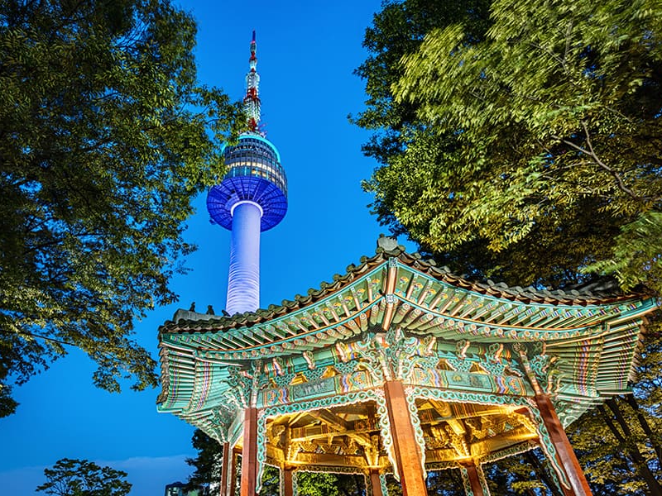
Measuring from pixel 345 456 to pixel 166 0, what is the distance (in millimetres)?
12171

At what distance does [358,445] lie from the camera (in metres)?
11.1

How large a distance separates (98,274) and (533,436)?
36.4ft

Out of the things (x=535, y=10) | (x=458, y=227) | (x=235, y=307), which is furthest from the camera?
(x=235, y=307)

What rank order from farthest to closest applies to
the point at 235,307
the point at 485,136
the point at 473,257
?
the point at 235,307 > the point at 473,257 > the point at 485,136

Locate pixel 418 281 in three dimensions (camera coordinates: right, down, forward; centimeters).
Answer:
(117, 45, 548)

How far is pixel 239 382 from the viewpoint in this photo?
272 inches

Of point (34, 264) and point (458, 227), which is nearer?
point (458, 227)

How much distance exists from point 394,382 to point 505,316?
1954mm

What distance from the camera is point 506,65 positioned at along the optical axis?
6309 mm

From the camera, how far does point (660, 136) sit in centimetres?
749

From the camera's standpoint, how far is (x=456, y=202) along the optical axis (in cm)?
871

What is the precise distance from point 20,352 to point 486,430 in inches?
634

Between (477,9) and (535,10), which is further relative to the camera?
(477,9)

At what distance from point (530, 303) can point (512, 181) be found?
8.00 ft

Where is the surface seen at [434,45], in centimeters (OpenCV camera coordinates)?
(181, -352, 711)

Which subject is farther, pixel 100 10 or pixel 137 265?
pixel 137 265

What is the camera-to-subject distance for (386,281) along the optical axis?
5.34 metres

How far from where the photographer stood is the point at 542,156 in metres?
7.20

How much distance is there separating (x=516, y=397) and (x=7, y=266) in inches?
407

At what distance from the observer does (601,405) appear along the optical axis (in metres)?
13.1

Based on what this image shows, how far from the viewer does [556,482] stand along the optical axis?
260 inches

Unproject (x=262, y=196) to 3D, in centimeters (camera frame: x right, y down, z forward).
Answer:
(-650, -491, 3879)
